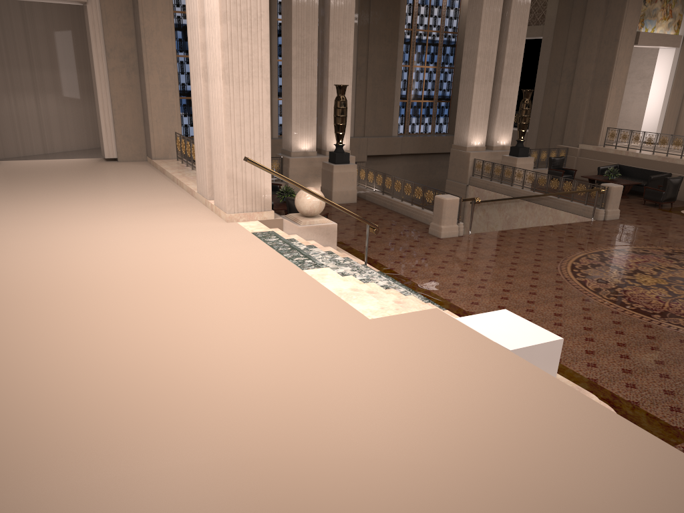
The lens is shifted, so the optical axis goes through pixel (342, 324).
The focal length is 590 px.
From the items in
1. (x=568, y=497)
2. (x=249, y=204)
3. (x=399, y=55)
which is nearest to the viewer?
(x=568, y=497)

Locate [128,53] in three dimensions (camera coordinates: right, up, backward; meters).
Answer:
(-4.71, 5.97, -12.97)

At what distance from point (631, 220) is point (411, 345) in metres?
11.6

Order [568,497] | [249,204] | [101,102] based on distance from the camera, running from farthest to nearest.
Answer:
[101,102], [249,204], [568,497]

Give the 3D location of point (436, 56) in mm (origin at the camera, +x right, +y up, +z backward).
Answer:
(3940, 11155, -24530)

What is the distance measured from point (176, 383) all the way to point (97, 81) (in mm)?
11233

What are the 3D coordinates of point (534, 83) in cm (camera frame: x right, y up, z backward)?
(896, 1120, -2736)

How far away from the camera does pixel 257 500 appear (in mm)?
3138

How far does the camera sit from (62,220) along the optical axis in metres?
8.49

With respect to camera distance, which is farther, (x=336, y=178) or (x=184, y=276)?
(x=336, y=178)

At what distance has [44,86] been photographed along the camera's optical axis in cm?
1871

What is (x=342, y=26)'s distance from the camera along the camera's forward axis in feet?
48.9

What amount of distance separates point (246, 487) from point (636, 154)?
1871cm

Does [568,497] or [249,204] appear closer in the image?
[568,497]

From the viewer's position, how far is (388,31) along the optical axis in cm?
2250

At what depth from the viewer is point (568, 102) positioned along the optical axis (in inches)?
800

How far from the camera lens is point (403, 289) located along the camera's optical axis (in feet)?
27.1

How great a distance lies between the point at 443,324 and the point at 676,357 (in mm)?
3665

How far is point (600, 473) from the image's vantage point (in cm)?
345

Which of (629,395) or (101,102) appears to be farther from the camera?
(101,102)

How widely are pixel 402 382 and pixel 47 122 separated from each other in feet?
62.7

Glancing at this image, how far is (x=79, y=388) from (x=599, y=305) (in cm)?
739

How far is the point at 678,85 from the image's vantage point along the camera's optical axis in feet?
69.6
